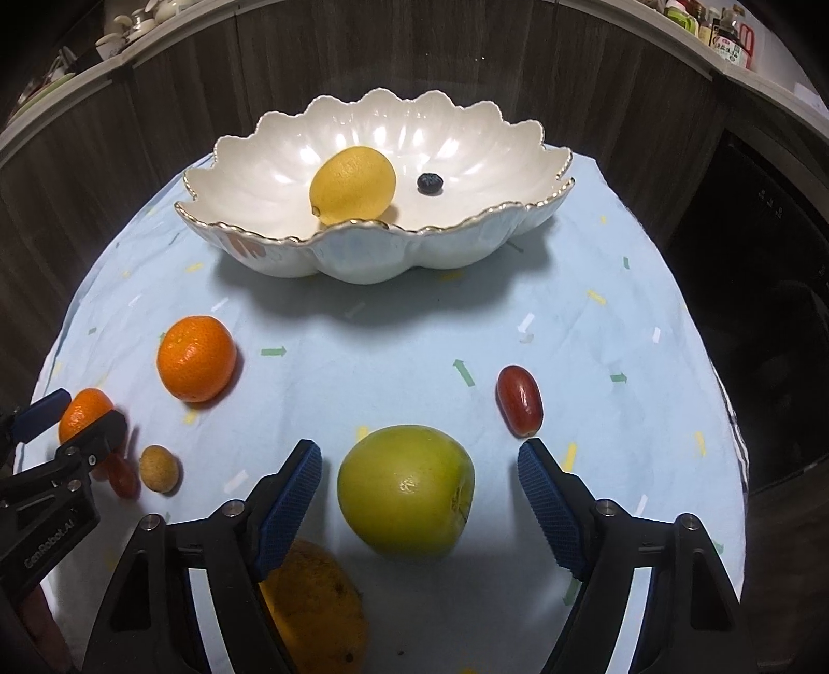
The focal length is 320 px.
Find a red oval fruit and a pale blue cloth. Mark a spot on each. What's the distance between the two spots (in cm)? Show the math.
Red oval fruit: at (516, 389), depth ≈ 13.6 cm
Pale blue cloth: at (369, 356), depth ≈ 15.9 cm
Gap across the image ≈ 6.9 cm
Depth gap = 15.9 - 13.6 = 2.3 cm
Total distance = √(gap across the image² + depth gap²) = √(6.9² + 2.3²) = 7.3 cm
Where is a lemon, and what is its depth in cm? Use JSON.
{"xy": [355, 185], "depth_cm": 16.8}
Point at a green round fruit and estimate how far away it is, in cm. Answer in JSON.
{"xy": [407, 480], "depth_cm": 8.8}
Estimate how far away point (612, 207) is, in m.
0.244
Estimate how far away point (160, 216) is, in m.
0.233
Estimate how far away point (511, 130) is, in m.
0.221
